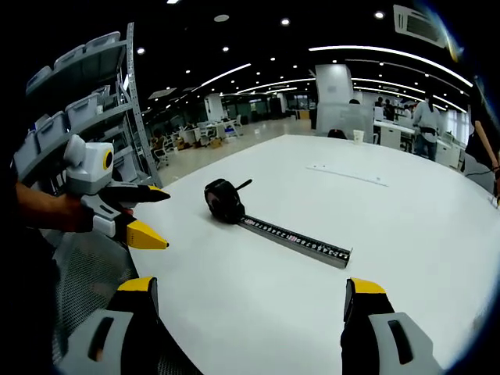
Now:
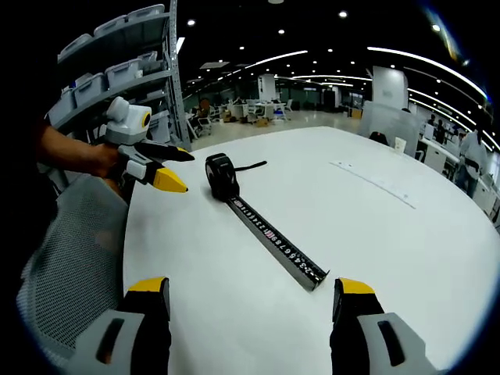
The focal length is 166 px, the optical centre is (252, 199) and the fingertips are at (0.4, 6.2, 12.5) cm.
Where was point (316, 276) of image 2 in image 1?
[345, 255]
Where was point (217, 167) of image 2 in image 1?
[222, 192]
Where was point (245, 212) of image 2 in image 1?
[261, 227]
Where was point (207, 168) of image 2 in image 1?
[208, 196]
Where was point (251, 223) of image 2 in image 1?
[273, 235]
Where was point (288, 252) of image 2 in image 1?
[315, 247]
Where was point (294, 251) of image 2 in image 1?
[318, 244]
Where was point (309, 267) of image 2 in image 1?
[336, 251]
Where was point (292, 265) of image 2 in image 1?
[323, 255]
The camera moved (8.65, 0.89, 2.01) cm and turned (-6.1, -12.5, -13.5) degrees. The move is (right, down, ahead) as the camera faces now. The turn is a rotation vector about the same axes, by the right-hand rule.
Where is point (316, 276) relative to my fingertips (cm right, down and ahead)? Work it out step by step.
Match in image 1: (345, 255)
Lens distortion: too large to triangulate
Depth by eye ≈ 16.9 cm
Right of the camera ≈ 7.6 cm
Down from the camera ≈ 9.1 cm
Offset = (right, down, depth) - fingertips = (7.6, 9.1, 16.9) - (0.4, 6.2, 12.5) = (7.2, 2.9, 4.4) cm
Would closing now pinch that exact spot? no
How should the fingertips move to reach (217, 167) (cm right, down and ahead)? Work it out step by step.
Match in image 1: (222, 192)
Lens distortion: small
Corrected for the turn = (222, 192) rotated by (6.1, 12.5, 13.5) degrees = (263, 172)
Parallax in x = 263 - 217 = 46 px
Pixels from centre = 263 - 252 = 11 px
Depth = (focal length * move right - pixels from centre * move ahead) / parallax = (166 * 8.65 - 11 * 2.01) / 46 = (1435.9 - 22.11) / 46 = 1413.79 / 46 = 30.7 cm
Right of the camera ≈ -6.7 cm
Down from the camera ≈ -6.1 cm
Offset = (right, down, depth) - fingertips = (-6.7, -6.1, 30.7) - (0.4, 6.2, 12.5) = (-7.1, -12.3, 18.2) cm
Would closing now pinch that exact spot? no
